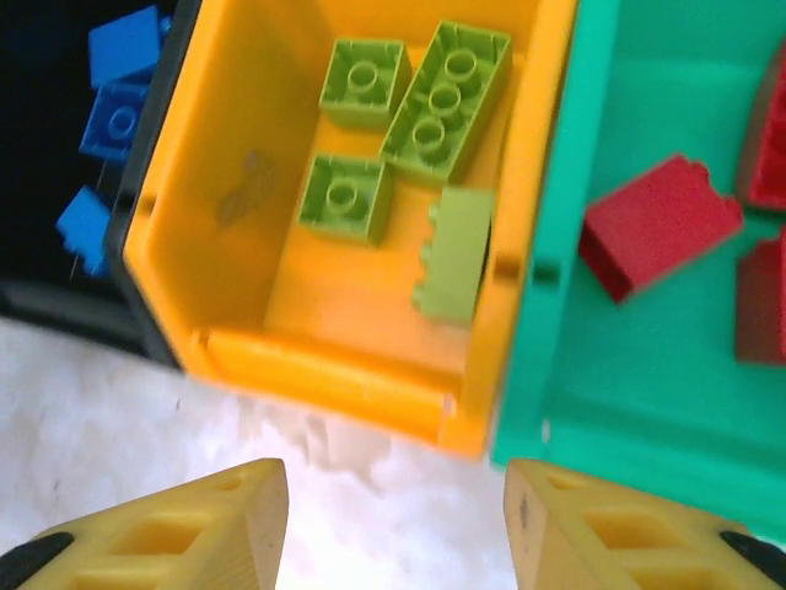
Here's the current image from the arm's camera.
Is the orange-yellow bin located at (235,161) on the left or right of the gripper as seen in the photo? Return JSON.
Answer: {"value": "left"}
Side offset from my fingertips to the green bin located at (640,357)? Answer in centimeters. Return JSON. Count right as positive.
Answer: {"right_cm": 9.2}
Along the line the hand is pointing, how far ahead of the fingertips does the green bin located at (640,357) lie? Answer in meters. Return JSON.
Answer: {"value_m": 0.083}
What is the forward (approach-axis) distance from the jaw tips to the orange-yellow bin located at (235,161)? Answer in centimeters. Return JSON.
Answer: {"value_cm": 11.5}
